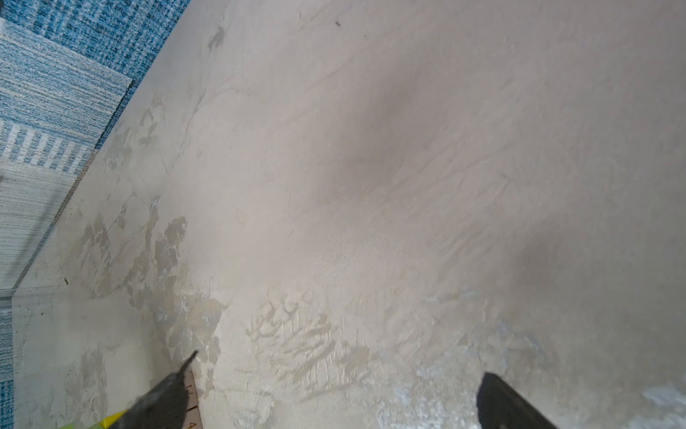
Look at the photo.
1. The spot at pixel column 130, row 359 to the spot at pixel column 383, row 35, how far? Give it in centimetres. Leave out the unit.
36.2
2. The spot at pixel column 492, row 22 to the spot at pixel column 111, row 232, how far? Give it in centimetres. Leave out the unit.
41.6
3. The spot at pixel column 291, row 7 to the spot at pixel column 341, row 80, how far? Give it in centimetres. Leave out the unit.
7.6
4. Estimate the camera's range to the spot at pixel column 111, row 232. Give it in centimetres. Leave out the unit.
34.8
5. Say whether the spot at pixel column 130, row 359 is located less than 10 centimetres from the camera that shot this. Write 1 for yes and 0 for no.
0
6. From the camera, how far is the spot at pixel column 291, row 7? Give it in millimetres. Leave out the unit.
215
